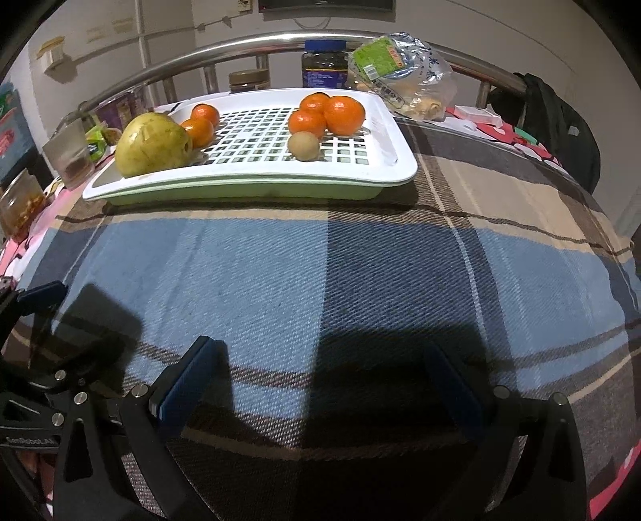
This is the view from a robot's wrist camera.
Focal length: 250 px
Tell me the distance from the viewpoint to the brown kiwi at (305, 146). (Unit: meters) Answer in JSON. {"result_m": 0.181}
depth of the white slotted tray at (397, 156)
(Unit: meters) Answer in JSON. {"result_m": 0.158}
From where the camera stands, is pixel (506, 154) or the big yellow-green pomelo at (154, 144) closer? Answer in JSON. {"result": "big yellow-green pomelo at (154, 144)"}
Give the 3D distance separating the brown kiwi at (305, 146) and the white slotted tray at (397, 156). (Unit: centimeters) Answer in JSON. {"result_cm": 7.3}
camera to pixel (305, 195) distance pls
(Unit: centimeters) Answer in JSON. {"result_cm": 16.8}
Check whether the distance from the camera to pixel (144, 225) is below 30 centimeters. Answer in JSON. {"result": true}
